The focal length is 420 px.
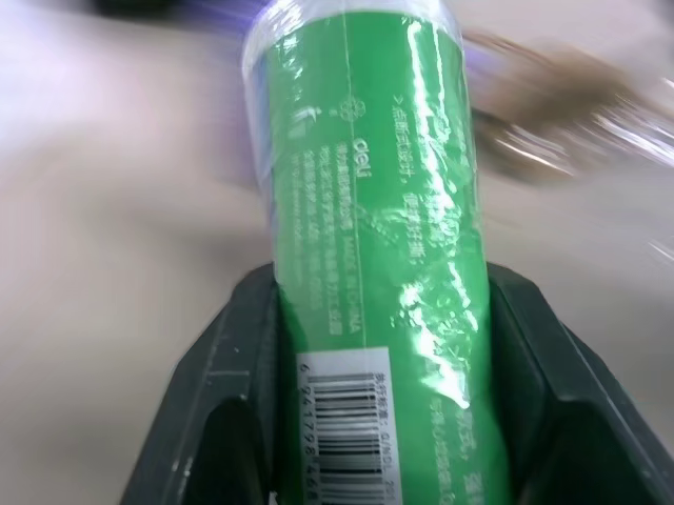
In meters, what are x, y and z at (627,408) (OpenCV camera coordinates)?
(0.039, 0.021, 0.055)

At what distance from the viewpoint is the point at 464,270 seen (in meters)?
0.070

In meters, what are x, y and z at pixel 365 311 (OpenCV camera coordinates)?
(0.004, 0.009, 0.064)

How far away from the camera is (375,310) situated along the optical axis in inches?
2.52

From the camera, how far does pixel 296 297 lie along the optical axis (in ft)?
0.228

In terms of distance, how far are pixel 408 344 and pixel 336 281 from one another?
0.015 m

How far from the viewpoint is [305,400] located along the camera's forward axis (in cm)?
6.6

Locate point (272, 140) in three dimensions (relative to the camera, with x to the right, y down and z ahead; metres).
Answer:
(-0.012, -0.021, 0.078)

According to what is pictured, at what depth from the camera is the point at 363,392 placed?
6.3 centimetres

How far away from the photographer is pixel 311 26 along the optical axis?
74 mm

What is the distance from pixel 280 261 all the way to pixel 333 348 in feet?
0.061

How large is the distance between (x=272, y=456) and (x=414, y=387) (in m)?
0.025

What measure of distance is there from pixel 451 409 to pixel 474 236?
0.100 ft

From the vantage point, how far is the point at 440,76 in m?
0.076

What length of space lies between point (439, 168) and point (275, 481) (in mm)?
60

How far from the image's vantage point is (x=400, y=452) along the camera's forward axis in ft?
0.199

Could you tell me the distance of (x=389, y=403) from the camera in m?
0.062
